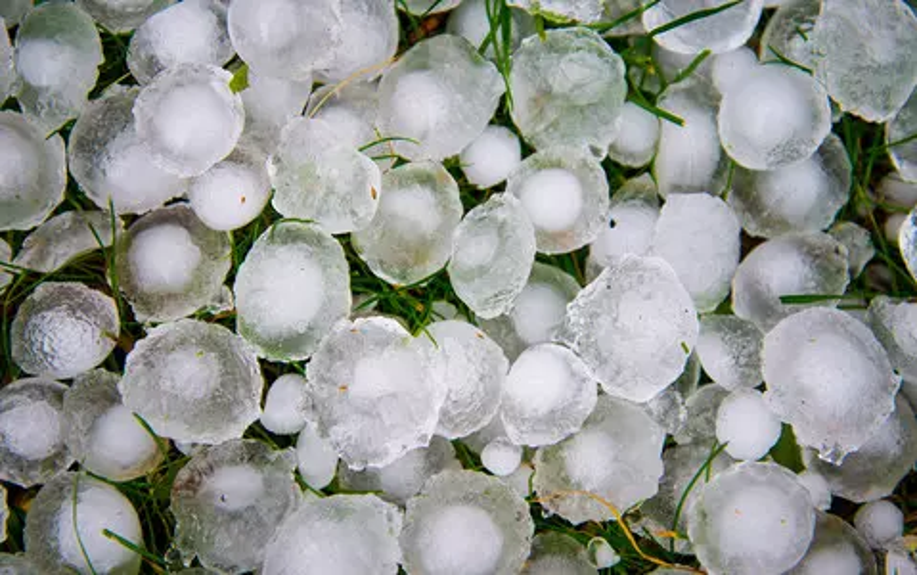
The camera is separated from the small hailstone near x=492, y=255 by 326 millimeters.
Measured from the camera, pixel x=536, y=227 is 337 millimeters away.
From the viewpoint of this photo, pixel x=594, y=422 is 339 millimeters away.
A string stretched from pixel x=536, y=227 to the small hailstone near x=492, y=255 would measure 16 millimeters.
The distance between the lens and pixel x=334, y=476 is 346 millimeters.
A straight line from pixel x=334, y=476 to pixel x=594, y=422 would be 63 millimeters long.
